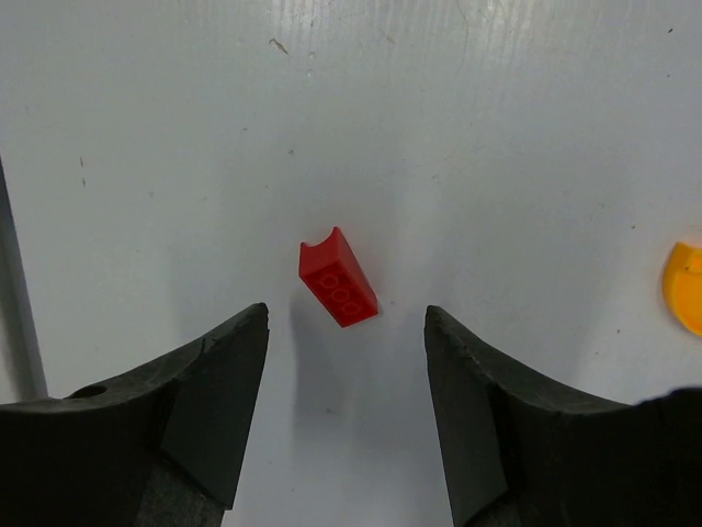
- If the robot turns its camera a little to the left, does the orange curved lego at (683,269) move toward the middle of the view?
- no
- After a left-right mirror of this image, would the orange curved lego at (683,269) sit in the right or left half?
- left
